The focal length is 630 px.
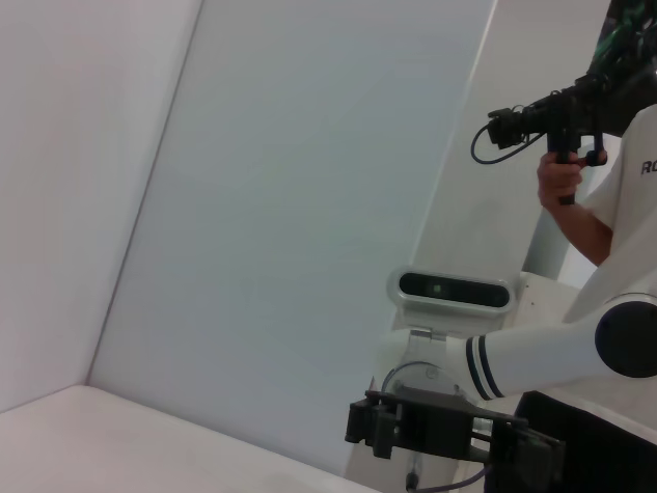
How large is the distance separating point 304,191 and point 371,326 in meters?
0.212

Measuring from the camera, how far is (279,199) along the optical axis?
89.6 cm

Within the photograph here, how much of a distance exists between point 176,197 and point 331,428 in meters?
0.397

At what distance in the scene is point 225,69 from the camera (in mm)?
904

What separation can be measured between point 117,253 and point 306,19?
16.73 inches

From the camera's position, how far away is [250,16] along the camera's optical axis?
2.949 feet

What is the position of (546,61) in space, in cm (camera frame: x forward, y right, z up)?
(189.6, 64.4, 54.7)

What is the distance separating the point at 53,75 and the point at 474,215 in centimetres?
144.1

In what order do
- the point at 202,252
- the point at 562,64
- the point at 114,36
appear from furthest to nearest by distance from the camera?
the point at 562,64 → the point at 202,252 → the point at 114,36

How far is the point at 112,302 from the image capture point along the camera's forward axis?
0.930 meters

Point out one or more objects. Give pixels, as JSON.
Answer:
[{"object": "person", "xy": [594, 195]}]

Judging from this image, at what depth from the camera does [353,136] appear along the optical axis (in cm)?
88.4

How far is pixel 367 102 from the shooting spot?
881mm

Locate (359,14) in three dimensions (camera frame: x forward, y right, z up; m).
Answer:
(0.881, 0.043, 0.322)

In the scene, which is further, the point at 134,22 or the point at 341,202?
the point at 341,202

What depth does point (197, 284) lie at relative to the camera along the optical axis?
91.3 cm

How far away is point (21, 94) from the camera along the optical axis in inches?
23.41

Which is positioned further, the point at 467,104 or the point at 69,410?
the point at 467,104
